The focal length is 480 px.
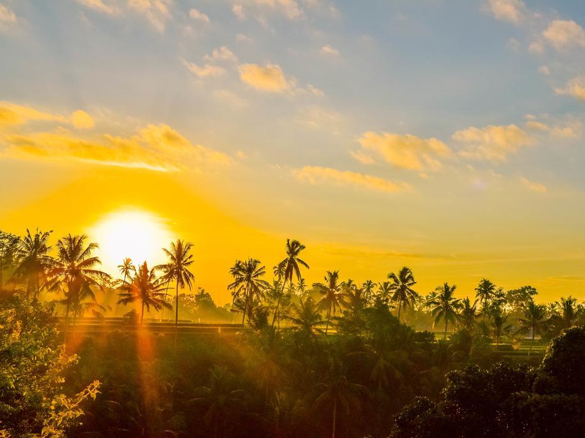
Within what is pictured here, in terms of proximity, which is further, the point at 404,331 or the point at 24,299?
the point at 404,331

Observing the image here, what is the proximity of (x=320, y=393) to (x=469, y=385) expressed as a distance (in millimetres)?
29367

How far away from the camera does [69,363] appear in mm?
24253

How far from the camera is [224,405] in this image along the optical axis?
5334 cm

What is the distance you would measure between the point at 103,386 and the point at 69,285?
13.1 meters

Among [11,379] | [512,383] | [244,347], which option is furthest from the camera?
[244,347]

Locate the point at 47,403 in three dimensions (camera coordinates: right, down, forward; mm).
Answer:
(-10432, 7875, 20558)

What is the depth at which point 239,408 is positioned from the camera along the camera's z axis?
54.9 m

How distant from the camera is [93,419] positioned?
4807 cm

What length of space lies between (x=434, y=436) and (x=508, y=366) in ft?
23.2

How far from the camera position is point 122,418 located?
50.2 metres

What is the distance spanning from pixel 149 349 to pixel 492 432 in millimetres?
44899

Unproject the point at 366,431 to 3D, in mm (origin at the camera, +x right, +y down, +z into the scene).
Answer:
(9037, 25873, 58256)

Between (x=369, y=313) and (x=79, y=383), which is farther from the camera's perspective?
(x=369, y=313)

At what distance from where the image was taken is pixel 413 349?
67.0 meters

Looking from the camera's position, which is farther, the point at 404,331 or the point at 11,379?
the point at 404,331

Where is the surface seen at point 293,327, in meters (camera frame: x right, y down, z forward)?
(0.09, 14.69, 65.00)

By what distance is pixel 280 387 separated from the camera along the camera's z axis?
189 ft

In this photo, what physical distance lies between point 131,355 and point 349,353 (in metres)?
27.5

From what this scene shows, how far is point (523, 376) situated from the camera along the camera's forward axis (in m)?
30.7

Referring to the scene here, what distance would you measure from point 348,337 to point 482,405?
37.0 metres

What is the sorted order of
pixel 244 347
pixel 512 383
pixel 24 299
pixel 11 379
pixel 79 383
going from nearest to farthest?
pixel 11 379
pixel 24 299
pixel 512 383
pixel 79 383
pixel 244 347

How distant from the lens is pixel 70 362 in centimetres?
2430
